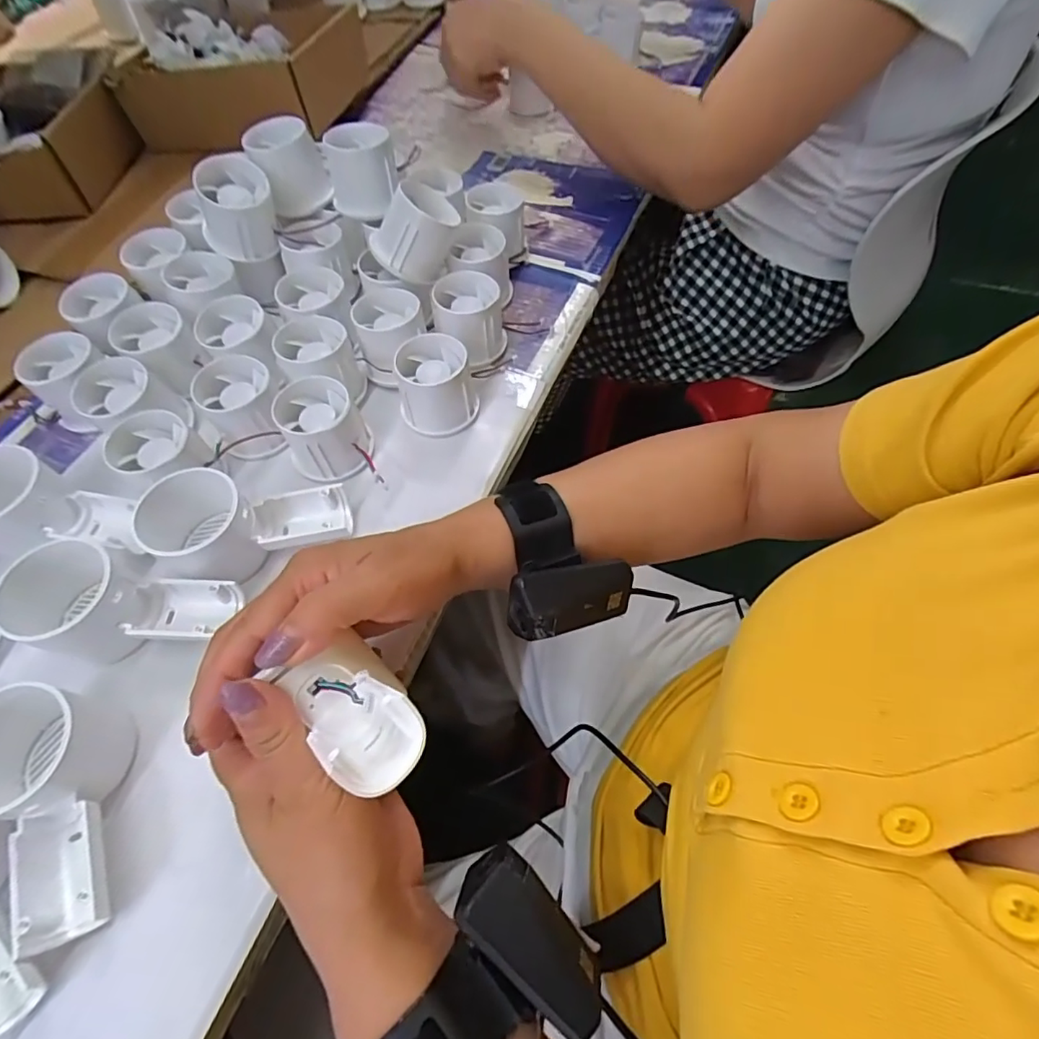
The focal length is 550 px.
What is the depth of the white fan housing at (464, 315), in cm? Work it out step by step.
Edge pixels: (472, 270), (472, 371)
True span ≈ 8.0 cm
Span in the image = 371 − 270 = 101 px
Distance = focal length × true span ÷ span in the image = 550 × 8.0 ÷ 101 = 43.6 cm
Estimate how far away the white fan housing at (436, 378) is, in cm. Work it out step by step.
Edge pixels: (436, 333), (436, 437)
True span ≈ 7.6 cm
Span in the image = 437 − 333 = 104 px
Distance = focal length × true span ÷ span in the image = 550 × 7.6 ÷ 104 = 40.2 cm
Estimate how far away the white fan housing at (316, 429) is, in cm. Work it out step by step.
Edge pixels: (297, 380), (347, 479)
True span ≈ 7.7 cm
Span in the image = √((347 − 297)² + (479 − 380)²) = 111 px
Distance = focal length × true span ÷ span in the image = 550 × 7.7 ÷ 111 = 38.2 cm
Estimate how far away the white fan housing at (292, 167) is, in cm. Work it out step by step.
Edge pixels: (265, 119), (314, 213)
True span ≈ 8.6 cm
Span in the image = √((314 − 265)² + (213 − 119)²) = 106 px
Distance = focal length × true span ÷ span in the image = 550 × 8.6 ÷ 106 = 44.6 cm
